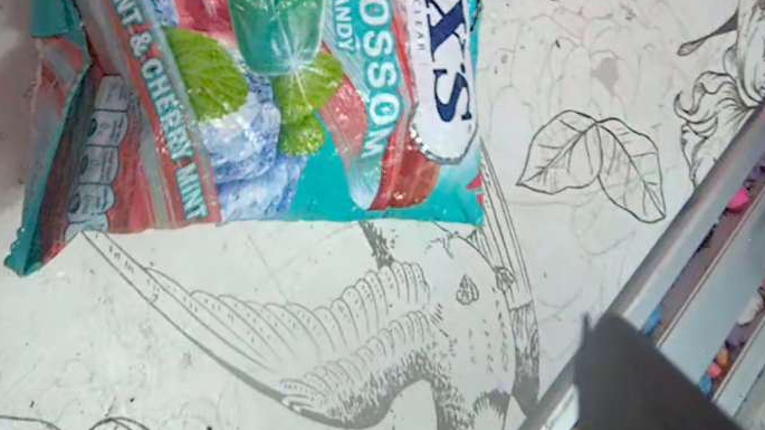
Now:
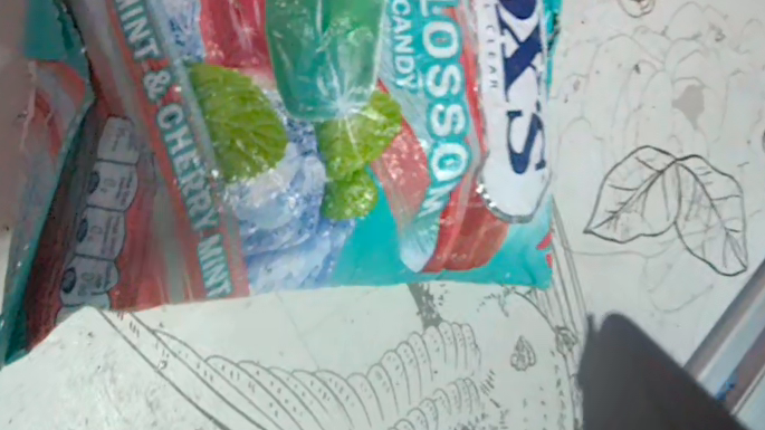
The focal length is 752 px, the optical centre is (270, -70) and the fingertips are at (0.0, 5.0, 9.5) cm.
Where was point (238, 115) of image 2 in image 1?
[207, 69]
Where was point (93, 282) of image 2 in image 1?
[94, 203]
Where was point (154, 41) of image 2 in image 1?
[138, 10]
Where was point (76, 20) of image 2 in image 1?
[75, 0]
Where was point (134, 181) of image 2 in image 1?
[124, 123]
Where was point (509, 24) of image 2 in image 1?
out of view
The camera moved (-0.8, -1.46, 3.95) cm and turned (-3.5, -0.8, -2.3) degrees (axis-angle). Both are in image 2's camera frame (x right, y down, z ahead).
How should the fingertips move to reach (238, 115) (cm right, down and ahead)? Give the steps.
Match in image 1: (207, 69)
Lens distortion: small
Corrected for the turn = (207, 69) rotated by (3.5, 0.8, 2.3) degrees = (214, 19)
Shift in y = 19 − 115 = -96 px
Pixels from centre = 19 − (-70) = 89 px
Depth = (focal length × move down − pixels from centre × move ahead) / shift = (752 × (-1.46) − 89 × 3.95) / (-96) = (-1097.92 − 351.55) / (-96) = -1449.47 / (-96) = 15.1 cm
Right of the camera ≈ -0.6 cm
Down from the camera ≈ 3.5 cm
From the fingertips = (right, down, depth) − fingertips = (-0.6, 3.5, 15.1) − (0.0, 5.0, 9.5) = (-0.6, -1.5, 5.6) cm
Between the fingers? no
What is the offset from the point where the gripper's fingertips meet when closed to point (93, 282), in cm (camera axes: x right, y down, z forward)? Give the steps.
Match in image 1: (94, 203)
Lens distortion: small
Corrected for the turn = (94, 203) rotated by (3.5, 0.8, 2.3) degrees = (99, 144)
Shift in y = 144 − 282 = -138 px
Pixels from centre = 144 − (-70) = 214 px
Depth = (focal length × move down − pixels from centre × move ahead) / shift = (752 × (-1.46) − 214 × 3.95) / (-138) = (-1097.92 − 845.3) / (-138) = -1943.22 / (-138) = 14.1 cm
Right of the camera ≈ -3.3 cm
Down from the camera ≈ 6.2 cm
From the fingertips = (right, down, depth) − fingertips = (-3.3, 6.2, 14.1) − (0.0, 5.0, 9.5) = (-3.3, 1.2, 4.6) cm
Between the fingers? no
